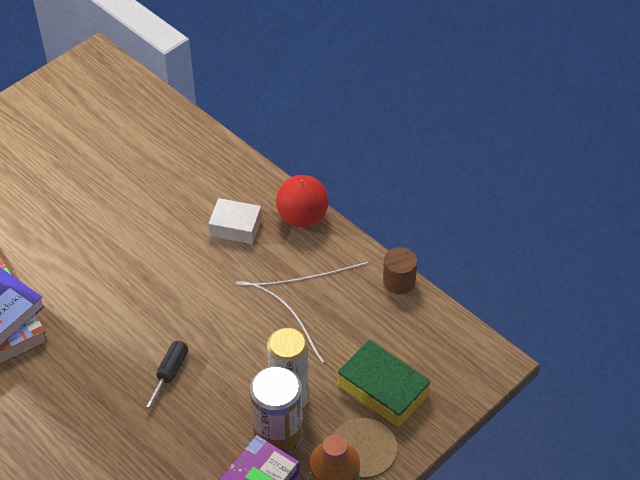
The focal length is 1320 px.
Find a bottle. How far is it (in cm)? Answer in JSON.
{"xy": [334, 460], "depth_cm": 161.2}
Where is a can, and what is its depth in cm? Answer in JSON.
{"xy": [277, 407], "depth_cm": 166.3}
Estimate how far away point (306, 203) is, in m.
1.952
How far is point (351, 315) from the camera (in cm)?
190.1
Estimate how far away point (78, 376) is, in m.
1.837
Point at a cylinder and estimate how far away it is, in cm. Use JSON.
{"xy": [399, 270], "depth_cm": 188.8}
